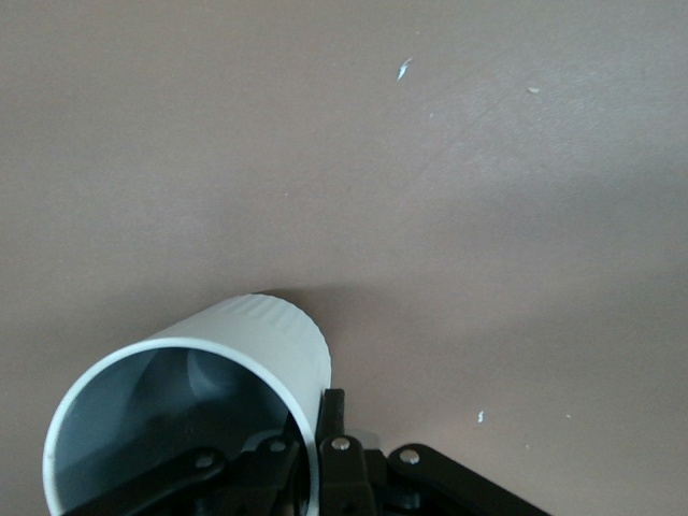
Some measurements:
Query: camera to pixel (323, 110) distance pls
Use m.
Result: Looks like 0.202 m.
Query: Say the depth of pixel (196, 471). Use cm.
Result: Roughly 10.4 cm from the viewpoint.
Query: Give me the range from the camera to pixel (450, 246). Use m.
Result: I'd say 0.207 m.
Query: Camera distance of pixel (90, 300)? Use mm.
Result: 215 mm.
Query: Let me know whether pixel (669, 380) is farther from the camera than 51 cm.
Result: no
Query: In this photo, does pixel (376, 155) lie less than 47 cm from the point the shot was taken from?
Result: yes
